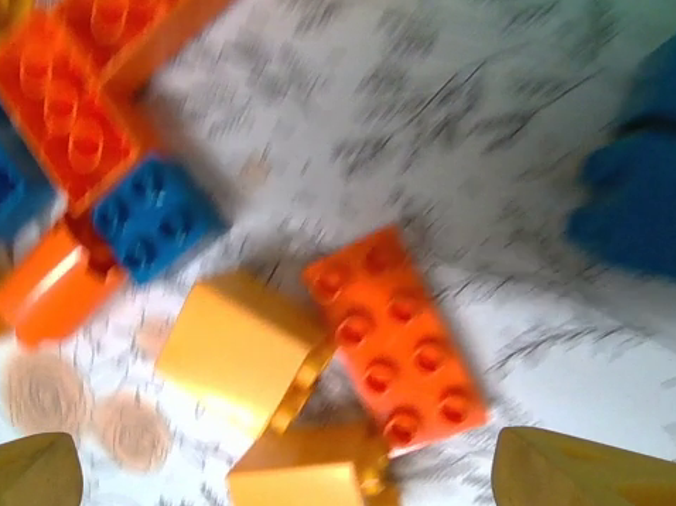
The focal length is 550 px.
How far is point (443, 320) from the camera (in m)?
0.168
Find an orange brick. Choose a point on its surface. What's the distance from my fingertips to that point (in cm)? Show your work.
Where the fingertips would meet: pixel (286, 455), depth: about 9.3 cm
Orange brick: pixel (396, 352), depth: about 16.2 cm
Ahead = object depth - fingertip depth = 16.2 - 9.3 = 6.9 cm
Right of the fingertips: about 3.3 cm
Down from the fingertips: about -0.4 cm
Total distance = sqrt(ahead^2 + right^2 + down^2) = sqrt(6.9^2 + 3.3^2 + (-0.4)^2) = 7.7 cm
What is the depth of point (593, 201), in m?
0.148
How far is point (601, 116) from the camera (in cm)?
15.2
